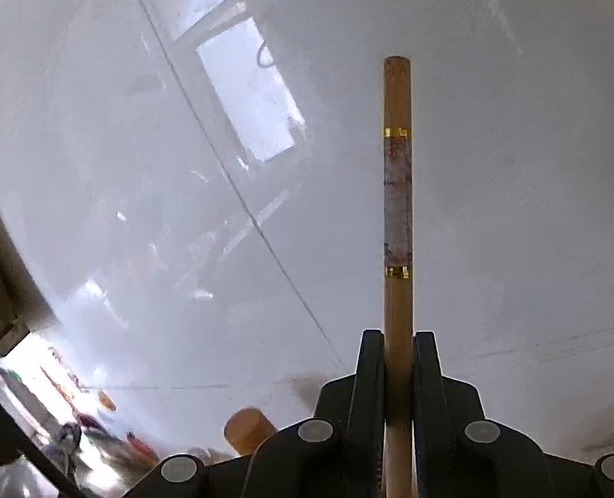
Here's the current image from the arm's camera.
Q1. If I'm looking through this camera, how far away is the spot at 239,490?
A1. roughly 7.2 centimeters

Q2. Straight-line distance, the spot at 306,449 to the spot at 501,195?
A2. roughly 14.1 centimeters

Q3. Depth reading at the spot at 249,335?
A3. roughly 29.8 centimeters

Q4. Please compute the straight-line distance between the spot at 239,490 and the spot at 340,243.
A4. roughly 16.1 centimeters

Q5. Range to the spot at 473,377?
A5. roughly 23.2 centimeters

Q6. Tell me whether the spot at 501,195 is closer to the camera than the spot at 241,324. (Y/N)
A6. Y

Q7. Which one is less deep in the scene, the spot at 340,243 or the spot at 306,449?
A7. the spot at 306,449

